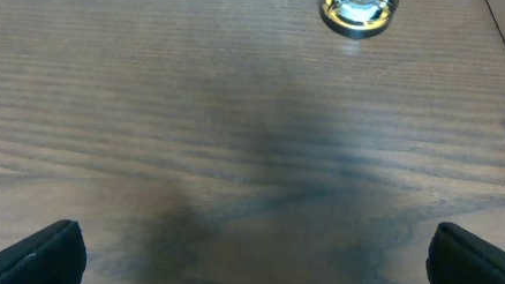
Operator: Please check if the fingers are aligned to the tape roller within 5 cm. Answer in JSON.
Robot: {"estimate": false}
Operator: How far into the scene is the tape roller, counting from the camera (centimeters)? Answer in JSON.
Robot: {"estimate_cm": 22.8}
